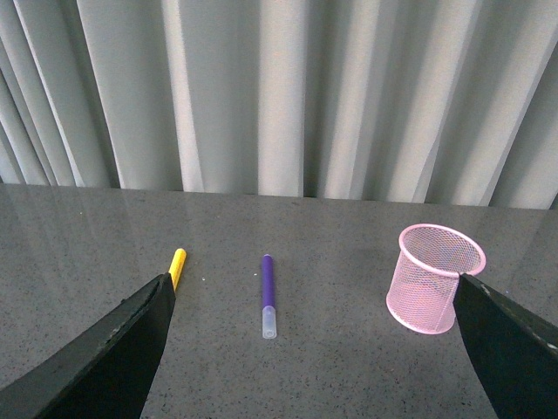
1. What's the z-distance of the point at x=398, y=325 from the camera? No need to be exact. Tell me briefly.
Looks like 41 centimetres.
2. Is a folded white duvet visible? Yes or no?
No
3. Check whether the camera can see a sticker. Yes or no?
No
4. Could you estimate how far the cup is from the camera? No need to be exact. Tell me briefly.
35 centimetres from the camera.
